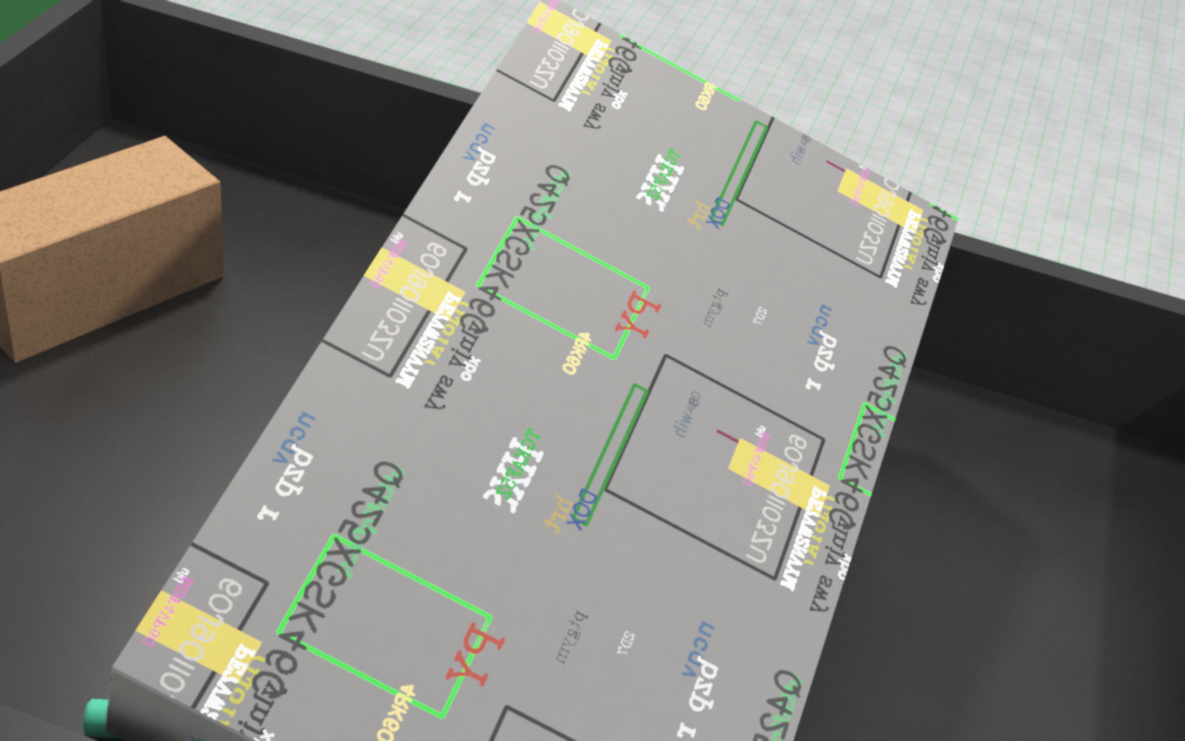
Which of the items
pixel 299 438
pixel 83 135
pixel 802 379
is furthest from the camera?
pixel 83 135

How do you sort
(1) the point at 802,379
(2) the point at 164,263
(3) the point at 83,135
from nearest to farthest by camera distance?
(1) the point at 802,379 → (2) the point at 164,263 → (3) the point at 83,135

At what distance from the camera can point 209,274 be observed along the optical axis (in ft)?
2.250

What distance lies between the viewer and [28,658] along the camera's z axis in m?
0.521

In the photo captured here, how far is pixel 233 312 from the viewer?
0.676 m

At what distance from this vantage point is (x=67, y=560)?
0.556m

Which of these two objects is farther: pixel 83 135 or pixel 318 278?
pixel 83 135

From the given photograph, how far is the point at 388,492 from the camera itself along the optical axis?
0.454m

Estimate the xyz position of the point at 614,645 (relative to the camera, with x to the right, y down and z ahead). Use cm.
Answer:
(0.7, 8.5, 45.2)

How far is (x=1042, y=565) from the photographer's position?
0.624 m

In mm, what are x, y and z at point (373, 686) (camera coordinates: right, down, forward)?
(-63, 91, 421)

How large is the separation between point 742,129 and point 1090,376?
0.741ft

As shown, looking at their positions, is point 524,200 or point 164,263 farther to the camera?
point 164,263

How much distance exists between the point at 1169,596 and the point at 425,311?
34.7cm

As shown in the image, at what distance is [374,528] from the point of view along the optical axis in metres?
0.446

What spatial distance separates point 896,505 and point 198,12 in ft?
1.369

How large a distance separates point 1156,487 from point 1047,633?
118 mm

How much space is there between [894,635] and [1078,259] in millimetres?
1481

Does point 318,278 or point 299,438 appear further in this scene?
point 318,278

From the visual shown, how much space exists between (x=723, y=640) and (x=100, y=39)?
0.479 metres

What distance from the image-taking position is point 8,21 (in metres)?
1.499

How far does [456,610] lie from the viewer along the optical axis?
441mm

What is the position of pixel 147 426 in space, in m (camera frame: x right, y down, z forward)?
(-0.186, 0.023, 0.614)
